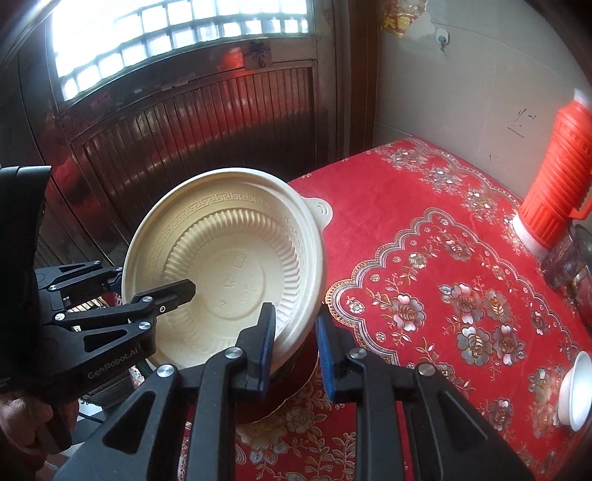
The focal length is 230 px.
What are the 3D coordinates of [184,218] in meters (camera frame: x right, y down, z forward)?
(-0.090, -0.026, 0.171)

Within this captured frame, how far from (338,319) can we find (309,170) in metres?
0.591

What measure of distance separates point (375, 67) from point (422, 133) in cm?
26.6

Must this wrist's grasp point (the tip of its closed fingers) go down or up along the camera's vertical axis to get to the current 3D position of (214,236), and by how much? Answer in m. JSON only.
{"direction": "up", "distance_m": 0.048}

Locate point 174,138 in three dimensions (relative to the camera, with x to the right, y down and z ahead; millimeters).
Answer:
(-265, -249, 414)

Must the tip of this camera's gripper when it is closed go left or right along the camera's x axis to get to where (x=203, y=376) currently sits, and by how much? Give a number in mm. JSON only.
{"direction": "left", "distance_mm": 31}

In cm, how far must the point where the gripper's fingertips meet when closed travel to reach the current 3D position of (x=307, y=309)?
2.1

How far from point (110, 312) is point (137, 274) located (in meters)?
0.057

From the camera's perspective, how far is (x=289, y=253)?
16.0 cm

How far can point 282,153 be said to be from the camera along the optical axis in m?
0.622

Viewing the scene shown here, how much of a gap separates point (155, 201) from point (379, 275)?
20.04 inches

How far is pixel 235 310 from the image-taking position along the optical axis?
0.542 ft

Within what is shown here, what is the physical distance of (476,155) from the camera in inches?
17.11

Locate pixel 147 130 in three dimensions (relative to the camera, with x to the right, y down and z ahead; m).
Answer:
(-0.310, -0.253, 0.360)

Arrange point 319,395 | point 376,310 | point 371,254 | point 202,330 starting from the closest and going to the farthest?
point 202,330 → point 319,395 → point 376,310 → point 371,254

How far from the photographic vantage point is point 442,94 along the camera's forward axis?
0.417 metres

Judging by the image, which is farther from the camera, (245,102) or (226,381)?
(245,102)

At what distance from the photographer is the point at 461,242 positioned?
290 millimetres

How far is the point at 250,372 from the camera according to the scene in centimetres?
7.1

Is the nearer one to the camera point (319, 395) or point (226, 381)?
point (226, 381)

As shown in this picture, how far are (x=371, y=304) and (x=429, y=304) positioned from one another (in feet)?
0.246

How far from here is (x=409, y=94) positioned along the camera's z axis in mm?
504

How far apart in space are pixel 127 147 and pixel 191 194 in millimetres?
373

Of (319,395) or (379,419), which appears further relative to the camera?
(319,395)

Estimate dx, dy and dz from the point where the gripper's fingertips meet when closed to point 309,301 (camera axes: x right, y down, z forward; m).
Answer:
(0.007, -0.011, -0.018)

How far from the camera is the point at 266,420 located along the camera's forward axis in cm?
17.2

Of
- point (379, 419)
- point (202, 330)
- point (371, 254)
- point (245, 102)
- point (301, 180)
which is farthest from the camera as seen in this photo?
point (245, 102)
